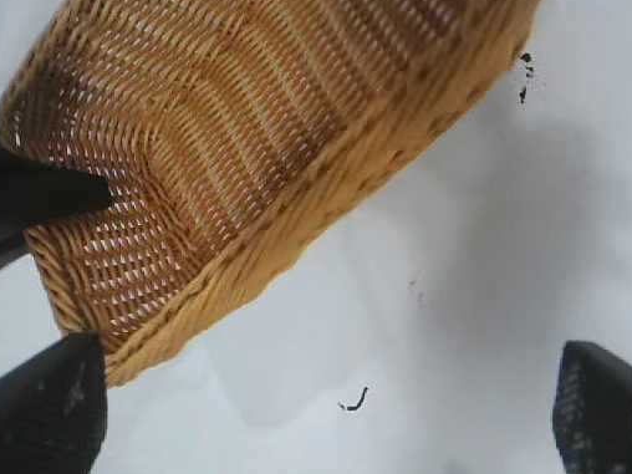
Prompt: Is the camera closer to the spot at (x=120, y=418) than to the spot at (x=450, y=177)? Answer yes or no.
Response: No

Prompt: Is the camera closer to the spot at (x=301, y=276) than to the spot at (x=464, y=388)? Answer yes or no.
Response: No

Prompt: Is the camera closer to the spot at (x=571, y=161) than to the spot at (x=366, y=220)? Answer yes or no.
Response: Yes

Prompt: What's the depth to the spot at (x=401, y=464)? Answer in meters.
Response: About 0.354 meters

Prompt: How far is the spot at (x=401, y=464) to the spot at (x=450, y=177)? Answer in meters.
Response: About 0.160 meters

